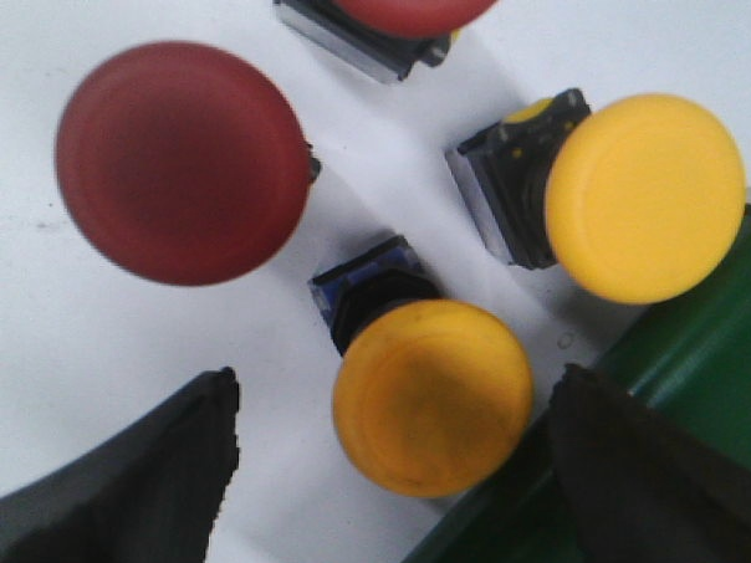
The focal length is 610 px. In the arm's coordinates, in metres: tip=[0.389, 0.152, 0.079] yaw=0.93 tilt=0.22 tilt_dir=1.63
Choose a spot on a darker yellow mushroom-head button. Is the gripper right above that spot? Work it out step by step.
Darker yellow mushroom-head button: at (432, 395)
Where the gripper would land: (396, 447)
Error right in the picture ≈ 0.005 m
Error up in the picture ≈ 0.011 m
Picture right, in the arm's axes = (cos(yaw), sin(yaw)) = (cos(0.93), sin(0.93)) = (0.598, 0.802)
Picture up, in the arm's axes = (-sin(yaw), cos(yaw)) = (-0.802, 0.598)
Move = error right · picture right + error up · picture up = 0.005 · (0.598, 0.802) + 0.011 · (-0.802, 0.598) = (-0.006, 0.011) m
Goal = tip + move = (0.389, 0.152) + (-0.006, 0.011) = (0.383, 0.163) m
Length of the move = √((-0.006)² + 0.011²) = 0.013 m
Lined up (within 0.02 m)? 0.013 < 0.02, so yes
